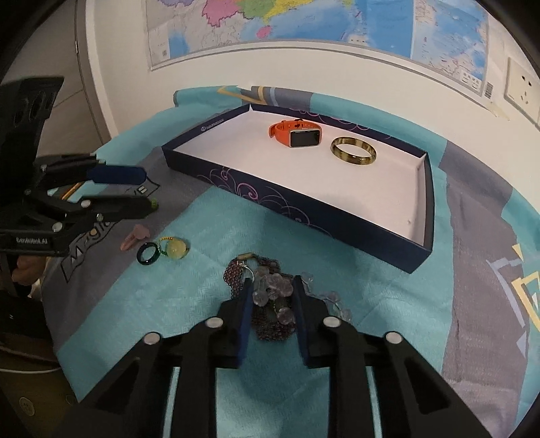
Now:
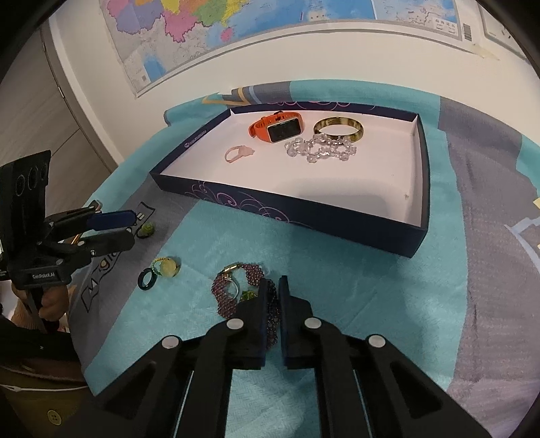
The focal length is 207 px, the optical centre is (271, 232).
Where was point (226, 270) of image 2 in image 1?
[241, 258]
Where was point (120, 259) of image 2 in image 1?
[114, 231]
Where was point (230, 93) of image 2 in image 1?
[249, 89]
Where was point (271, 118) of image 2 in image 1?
[291, 123]
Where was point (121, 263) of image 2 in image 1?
[115, 235]
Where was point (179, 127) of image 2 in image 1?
[189, 110]
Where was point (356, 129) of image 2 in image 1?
[369, 153]
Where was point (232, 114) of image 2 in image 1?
[250, 109]
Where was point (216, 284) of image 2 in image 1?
[230, 271]
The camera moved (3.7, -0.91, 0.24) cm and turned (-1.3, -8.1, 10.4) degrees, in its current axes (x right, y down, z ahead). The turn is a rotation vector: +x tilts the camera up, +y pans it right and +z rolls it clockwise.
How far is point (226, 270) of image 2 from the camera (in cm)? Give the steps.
Same point in image 1: (241, 258)
Lens distortion: small
With the camera's turn undone = (241, 258) rotated by (1.3, 8.1, -10.4) degrees = (275, 255)
Shift in x = 275 - 226 = 49 px
Pixels from centre = 275 - 271 = 4 px
Depth = (focal length × move right - pixels from centre × move ahead) / shift = (207 × 3.7 - 4 × 0.24) / 49 = (765.9 - 0.96) / 49 = 764.94 / 49 = 15.6 cm
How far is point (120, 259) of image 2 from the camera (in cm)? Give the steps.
Same point in image 1: (114, 231)
Lens distortion: too large to triangulate
Depth by eye ≈ 19.3 cm
